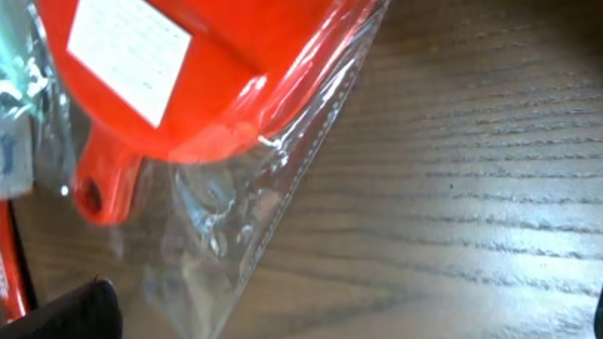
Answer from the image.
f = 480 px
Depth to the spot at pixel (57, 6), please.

21.6 centimetres

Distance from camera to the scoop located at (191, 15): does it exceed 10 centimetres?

Yes

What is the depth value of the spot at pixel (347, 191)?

18.4 centimetres

